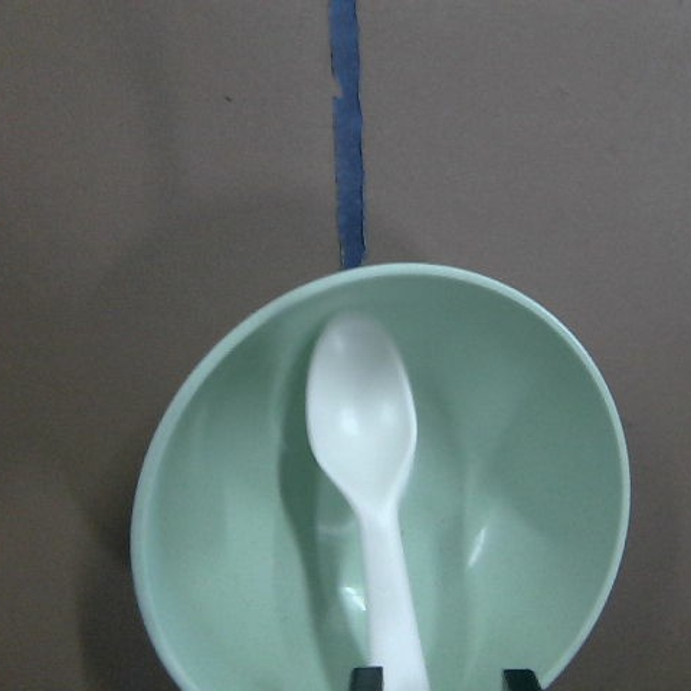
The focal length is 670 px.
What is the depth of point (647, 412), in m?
0.26
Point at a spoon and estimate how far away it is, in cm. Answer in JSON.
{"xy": [360, 399], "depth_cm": 20.7}
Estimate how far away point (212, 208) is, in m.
0.21
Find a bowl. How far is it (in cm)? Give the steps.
Position in the image: (248, 560)
Opposite edges: (140, 477), (628, 477)
Size in pixels = 628 − 140 = 488 px
Real size ≈ 13.2 cm
Depth = focal length × real size ÷ size in pixels = 670 × 13.2 ÷ 488 = 18.1 cm
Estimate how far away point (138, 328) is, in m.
0.20
